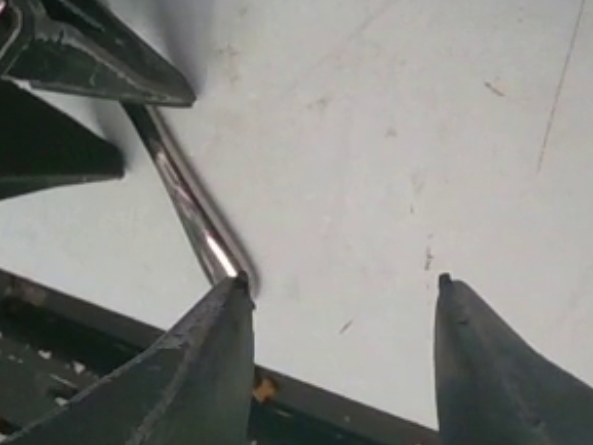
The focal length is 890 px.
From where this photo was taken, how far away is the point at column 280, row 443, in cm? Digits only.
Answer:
32.4
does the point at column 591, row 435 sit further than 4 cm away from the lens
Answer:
Yes
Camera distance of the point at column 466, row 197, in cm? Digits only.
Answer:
27.1
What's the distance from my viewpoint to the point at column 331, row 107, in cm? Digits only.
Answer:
28.7
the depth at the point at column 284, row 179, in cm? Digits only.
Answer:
30.1
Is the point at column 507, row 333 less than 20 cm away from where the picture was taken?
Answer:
Yes
